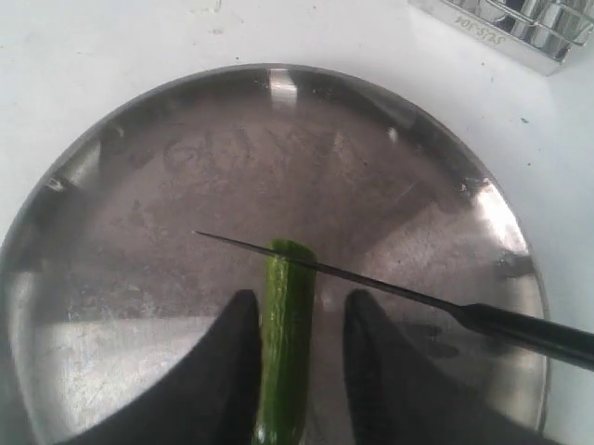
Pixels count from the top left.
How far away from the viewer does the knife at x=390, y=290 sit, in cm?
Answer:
23.9
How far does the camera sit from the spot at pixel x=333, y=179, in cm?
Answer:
25.6
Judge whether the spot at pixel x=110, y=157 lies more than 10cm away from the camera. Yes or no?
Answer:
yes
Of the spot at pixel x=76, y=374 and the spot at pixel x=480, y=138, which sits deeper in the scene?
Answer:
spot at pixel x=480, y=138
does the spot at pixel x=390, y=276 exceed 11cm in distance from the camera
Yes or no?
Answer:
yes
